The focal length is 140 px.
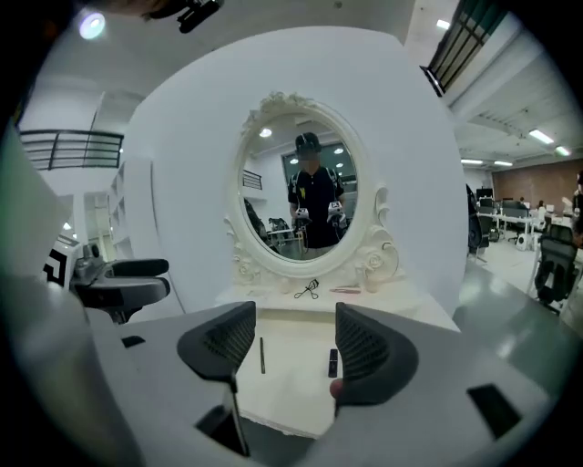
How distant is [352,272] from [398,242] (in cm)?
18.6

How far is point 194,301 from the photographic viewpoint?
2.932 feet

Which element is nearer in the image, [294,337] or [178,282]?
[294,337]

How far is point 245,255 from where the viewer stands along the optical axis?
581 millimetres

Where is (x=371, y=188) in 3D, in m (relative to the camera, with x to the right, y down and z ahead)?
(0.233, -0.143, 0.377)

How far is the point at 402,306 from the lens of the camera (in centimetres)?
29.6

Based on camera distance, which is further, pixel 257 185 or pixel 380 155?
pixel 257 185

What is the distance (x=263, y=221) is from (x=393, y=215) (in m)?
0.489

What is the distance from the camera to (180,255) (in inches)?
33.23

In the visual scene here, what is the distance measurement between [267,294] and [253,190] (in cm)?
43.4

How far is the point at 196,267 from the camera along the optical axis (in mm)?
790

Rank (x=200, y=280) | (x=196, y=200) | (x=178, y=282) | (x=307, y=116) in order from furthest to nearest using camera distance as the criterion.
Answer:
1. (x=178, y=282)
2. (x=200, y=280)
3. (x=196, y=200)
4. (x=307, y=116)

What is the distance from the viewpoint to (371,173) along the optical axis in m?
0.367

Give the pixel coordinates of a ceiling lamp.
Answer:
[92,24]

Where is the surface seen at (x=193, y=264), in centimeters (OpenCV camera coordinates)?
(-68.3, 20.1, 79.8)

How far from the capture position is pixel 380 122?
1.134 ft

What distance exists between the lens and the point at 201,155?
58.7 cm

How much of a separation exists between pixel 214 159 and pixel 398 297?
919mm
